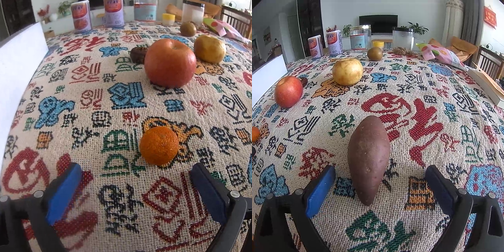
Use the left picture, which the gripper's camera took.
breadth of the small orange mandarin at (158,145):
0.033 meters
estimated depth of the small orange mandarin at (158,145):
0.103 meters
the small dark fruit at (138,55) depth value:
0.207 meters
